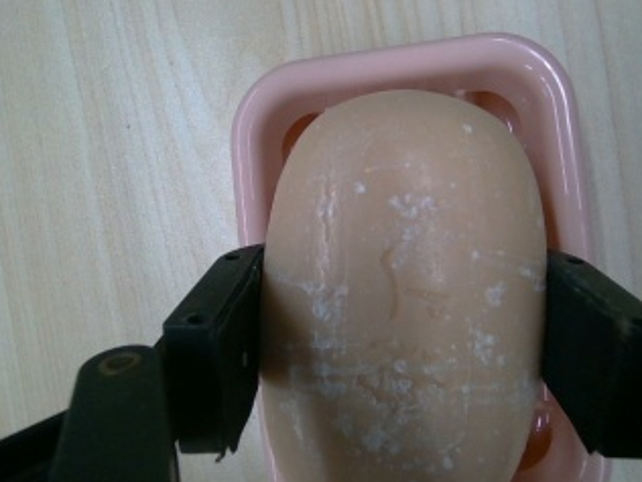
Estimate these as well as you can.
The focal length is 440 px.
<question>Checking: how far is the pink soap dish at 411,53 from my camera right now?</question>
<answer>About 10.5 cm from the camera.</answer>
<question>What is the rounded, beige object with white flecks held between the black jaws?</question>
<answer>Soap</answer>
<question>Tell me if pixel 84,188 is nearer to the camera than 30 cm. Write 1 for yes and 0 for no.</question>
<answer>1</answer>
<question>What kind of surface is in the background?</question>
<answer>Light wood-grain surface</answer>
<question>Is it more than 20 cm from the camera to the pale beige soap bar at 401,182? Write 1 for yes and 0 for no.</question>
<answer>0</answer>
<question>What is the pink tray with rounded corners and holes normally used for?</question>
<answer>It is used to hold a bar of soap and let water drain away.</answer>
